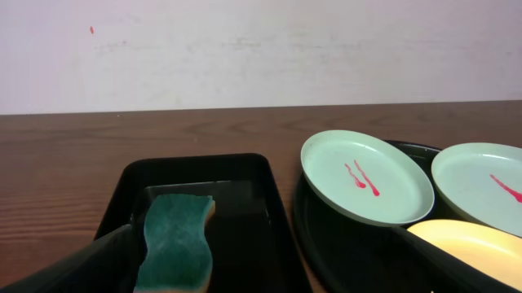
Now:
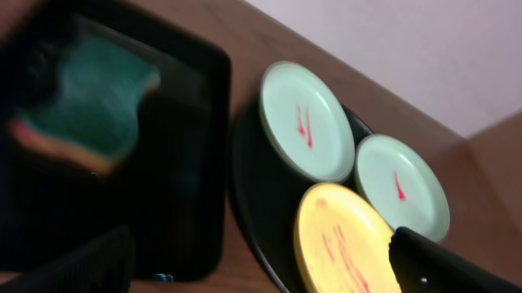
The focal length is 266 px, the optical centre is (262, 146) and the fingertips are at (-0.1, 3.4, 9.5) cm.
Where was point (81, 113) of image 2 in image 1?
[165, 260]
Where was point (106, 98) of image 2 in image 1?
[179, 238]
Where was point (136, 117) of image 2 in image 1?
[207, 244]
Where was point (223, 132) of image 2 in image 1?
[284, 220]
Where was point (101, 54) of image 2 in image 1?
[166, 206]
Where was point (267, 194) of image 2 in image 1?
[357, 263]
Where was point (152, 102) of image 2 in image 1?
[215, 224]
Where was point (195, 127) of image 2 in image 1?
[260, 228]
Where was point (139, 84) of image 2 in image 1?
[202, 215]
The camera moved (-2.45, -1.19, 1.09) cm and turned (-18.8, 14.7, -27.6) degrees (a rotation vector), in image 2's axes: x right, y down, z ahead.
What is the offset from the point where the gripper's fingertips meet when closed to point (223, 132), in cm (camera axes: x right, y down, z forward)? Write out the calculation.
Same point in image 1: (284, 220)
Lens distortion: small
Without the rotation = (284, 220) rotated by (18.8, -14.7, 27.6) degrees = (202, 120)
Disparity in x = 202 - 223 = -21 px
Pixels from centre = 202 - 262 = -60 px
Depth = (focal length * move right - pixels from centre * move ahead) / disparity = (266 * (-2.45) - (-60) * 1.09) / (-21) = (-651.7 - (-65.4)) / (-21) = -586.3 / (-21) = 27.9 cm
Right of the camera = (x - centre x) * depth / focal length = (223 - 262) * 27.9 / 266 = -4.1 cm
Down from the camera = (y - centre y) * depth / focal length = (132 - 146) * 27.9 / 266 = -1.5 cm
From the fingertips = (right, down, depth) - fingertips = (-4.1, -1.5, 27.9) - (-0.1, 3.4, 9.5) = (-4.0, -4.9, 18.4) cm
Between the fingers? no
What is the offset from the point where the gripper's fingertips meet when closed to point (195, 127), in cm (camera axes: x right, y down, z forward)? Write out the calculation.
Same point in image 1: (260, 228)
Lens distortion: small
Without the rotation = (260, 228) rotated by (18.8, -14.7, 27.6) degrees = (176, 116)
Disparity in x = 176 - 195 = -19 px
Pixels from centre = 176 - 262 = -86 px
Depth = (focal length * move right - pixels from centre * move ahead) / disparity = (266 * (-2.45) - (-86) * 1.09) / (-19) = (-651.7 - (-93.74)) / (-19) = -557.96 / (-19) = 29.4 cm
Right of the camera = (x - centre x) * depth / focal length = (195 - 262) * 29.4 / 266 = -7.4 cm
Down from the camera = (y - centre y) * depth / focal length = (127 - 146) * 29.4 / 266 = -2.1 cm
From the fingertips = (right, down, depth) - fingertips = (-7.4, -2.1, 29.4) - (-0.1, 3.4, 9.5) = (-7.3, -5.5, 19.9) cm
Between the fingers? no
